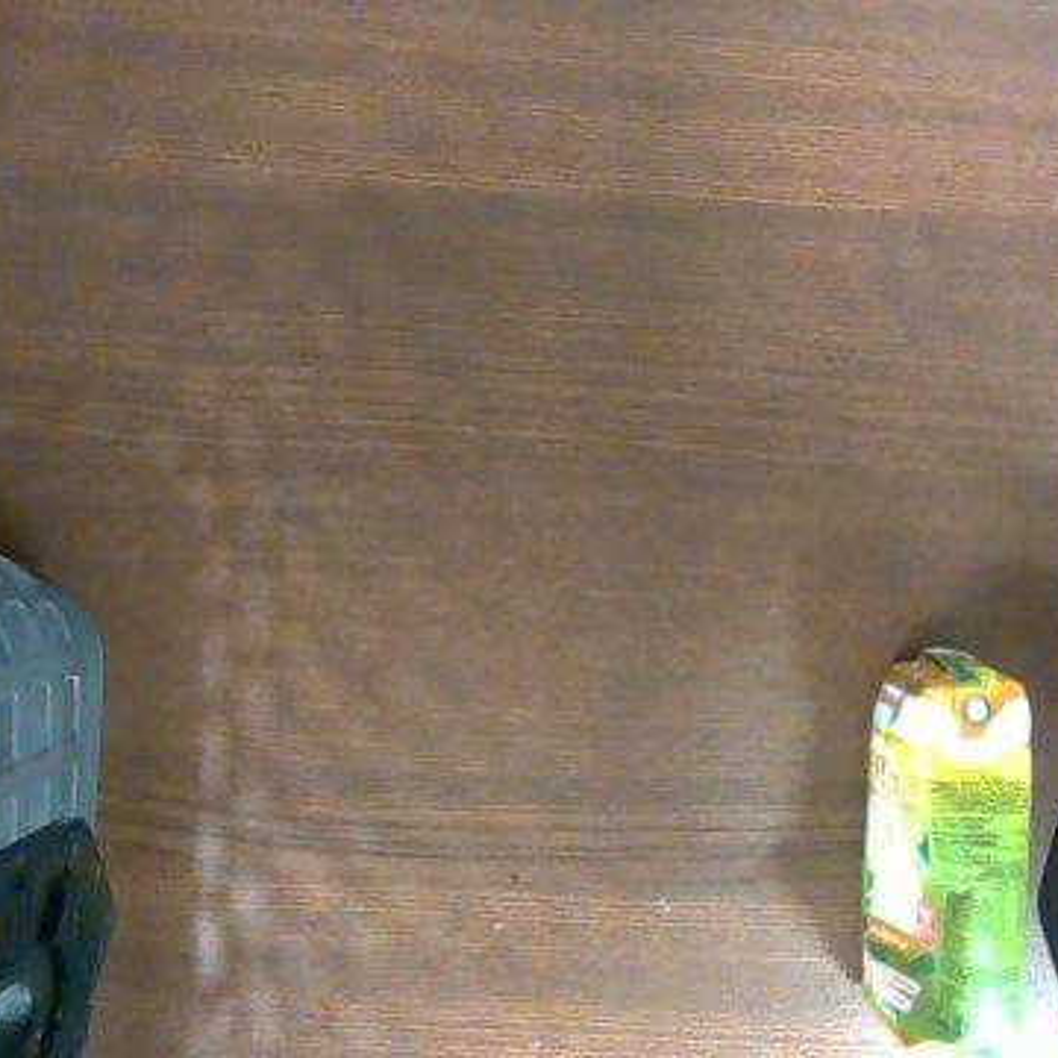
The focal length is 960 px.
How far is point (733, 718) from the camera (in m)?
0.381
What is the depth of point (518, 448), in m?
0.383
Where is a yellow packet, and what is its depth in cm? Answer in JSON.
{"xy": [947, 809], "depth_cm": 32.4}
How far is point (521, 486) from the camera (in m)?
0.383
